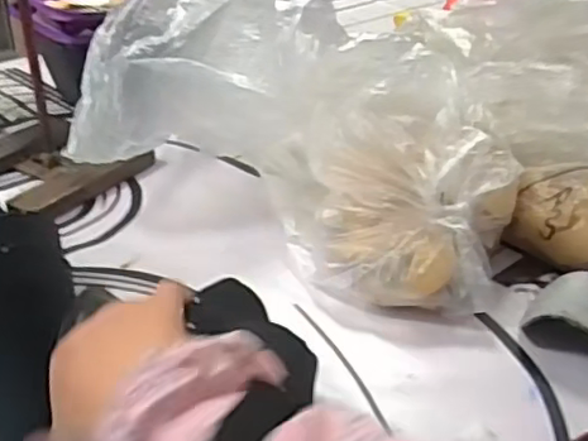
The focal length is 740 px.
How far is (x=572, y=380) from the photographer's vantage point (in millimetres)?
565

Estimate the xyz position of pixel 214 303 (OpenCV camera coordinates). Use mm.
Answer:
(-51, 53, 473)

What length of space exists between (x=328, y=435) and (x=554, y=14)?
615mm

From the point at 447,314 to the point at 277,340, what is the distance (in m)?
0.193

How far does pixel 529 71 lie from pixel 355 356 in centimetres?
35.1

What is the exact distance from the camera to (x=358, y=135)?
2.196 feet

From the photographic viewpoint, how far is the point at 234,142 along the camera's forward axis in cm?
81.6

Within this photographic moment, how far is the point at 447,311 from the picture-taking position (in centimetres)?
61.3

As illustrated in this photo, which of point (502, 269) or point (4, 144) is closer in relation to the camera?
point (502, 269)

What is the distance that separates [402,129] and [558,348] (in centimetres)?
22.8

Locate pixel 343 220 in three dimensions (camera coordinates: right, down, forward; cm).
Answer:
(4.4, 0.0, 66.7)

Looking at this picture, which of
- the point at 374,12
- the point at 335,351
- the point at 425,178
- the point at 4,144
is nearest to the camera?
the point at 335,351

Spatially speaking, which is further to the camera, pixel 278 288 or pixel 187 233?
pixel 187 233

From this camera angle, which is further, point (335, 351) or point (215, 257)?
point (215, 257)

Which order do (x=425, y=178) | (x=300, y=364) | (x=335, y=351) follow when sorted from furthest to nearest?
(x=425, y=178), (x=335, y=351), (x=300, y=364)

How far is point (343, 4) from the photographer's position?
1453 mm

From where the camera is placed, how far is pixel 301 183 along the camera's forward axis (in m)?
0.780

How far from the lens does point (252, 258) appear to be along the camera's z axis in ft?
2.201

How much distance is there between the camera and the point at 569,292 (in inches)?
23.70

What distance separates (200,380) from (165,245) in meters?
0.406

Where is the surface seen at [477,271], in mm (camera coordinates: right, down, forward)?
(152, 42, 609)

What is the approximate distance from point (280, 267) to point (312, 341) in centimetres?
9.3

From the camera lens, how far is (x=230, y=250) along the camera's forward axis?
0.681 meters
